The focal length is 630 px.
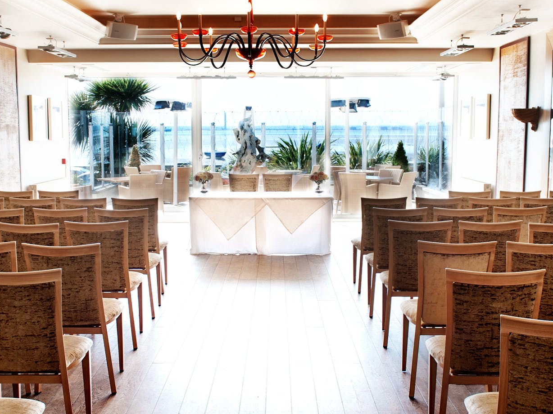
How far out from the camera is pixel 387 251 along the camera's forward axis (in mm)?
5185

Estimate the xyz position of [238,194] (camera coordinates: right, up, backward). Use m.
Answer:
(-0.51, 0.16, -8.51)

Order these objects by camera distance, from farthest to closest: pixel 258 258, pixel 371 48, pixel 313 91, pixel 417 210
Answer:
pixel 313 91, pixel 371 48, pixel 258 258, pixel 417 210

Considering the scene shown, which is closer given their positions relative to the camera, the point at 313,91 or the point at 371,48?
the point at 371,48

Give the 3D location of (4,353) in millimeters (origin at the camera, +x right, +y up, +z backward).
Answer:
(-1270, -688, -2910)

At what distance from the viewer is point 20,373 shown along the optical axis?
2952 millimetres

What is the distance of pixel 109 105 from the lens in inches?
497

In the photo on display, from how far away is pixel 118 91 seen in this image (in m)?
12.6

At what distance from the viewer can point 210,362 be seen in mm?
4295

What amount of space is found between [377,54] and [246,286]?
521 centimetres

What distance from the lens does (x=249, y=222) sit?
8236 millimetres

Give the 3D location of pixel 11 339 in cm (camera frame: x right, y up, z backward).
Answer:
(-123, -61, -288)

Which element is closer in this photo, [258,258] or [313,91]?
[258,258]

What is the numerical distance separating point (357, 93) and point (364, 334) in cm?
821

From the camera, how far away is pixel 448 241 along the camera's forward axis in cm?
447

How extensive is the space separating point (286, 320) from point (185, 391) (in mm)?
1654

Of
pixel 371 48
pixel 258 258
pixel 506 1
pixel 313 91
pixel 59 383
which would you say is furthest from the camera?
pixel 313 91

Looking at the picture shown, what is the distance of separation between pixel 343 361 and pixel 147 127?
920cm

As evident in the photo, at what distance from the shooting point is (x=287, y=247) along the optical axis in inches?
325

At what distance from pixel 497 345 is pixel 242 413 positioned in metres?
1.44

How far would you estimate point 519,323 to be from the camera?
6.94ft

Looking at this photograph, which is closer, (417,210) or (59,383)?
(59,383)

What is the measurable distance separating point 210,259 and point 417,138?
6433 millimetres
